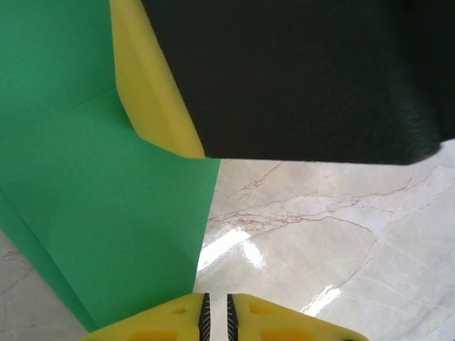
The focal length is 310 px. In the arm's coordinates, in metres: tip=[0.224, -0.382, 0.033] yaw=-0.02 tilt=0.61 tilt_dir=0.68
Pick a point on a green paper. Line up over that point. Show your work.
Green paper: pixel (40, 57)
Spot straight below the gripper: (196, 291)
Gap right in the image: about -0.043 m
Gap up in the image: about 0.070 m
Image right, in the arm's axes = (cos(yaw), sin(yaw)) = (cos(-0.02), sin(-0.02)) = (1.000, -0.020)
Image up, in the arm's axes = (-sin(yaw), cos(yaw)) = (0.020, 1.000)
Move = gap right * image right + gap up * image up = -0.043 * (1.000, -0.020) + 0.070 * (0.020, 1.000) = (-0.042, 0.071) m
Goal = tip + move = (0.224, -0.382) + (-0.042, 0.071) = (0.182, -0.311) m
Distance to move = sqrt((-0.042)^2 + 0.071^2) = 0.082 m
Lined up before moving (within 0.02 m)? 0.082 >= 0.02, so no
